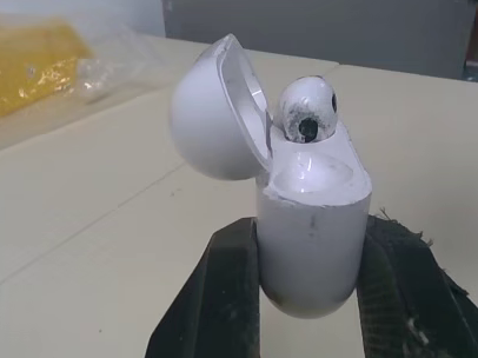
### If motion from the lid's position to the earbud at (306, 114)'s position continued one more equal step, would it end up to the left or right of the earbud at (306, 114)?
Right.

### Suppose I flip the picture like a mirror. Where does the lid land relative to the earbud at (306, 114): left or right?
Right.

